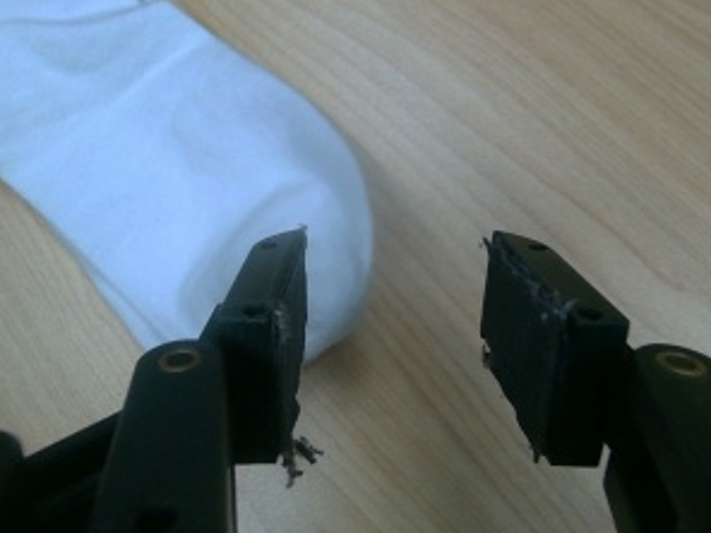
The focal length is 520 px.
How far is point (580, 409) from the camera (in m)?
0.07
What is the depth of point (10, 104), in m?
0.18
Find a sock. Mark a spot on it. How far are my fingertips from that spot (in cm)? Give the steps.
Where the fingertips would meet: at (386, 282), depth ≈ 11.2 cm
Sock: at (166, 152), depth ≈ 17.5 cm
Forward = object depth − fingertip depth = 17.5 − 11.2 = 6.3 cm
Right of the fingertips ≈ -6.8 cm
Down from the fingertips ≈ -4.0 cm
Straight-line distance = √(forward² + right² + down²) = √(6.3² + (-6.8)² + (-4.0)²) = 10.1 cm
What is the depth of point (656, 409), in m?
0.06
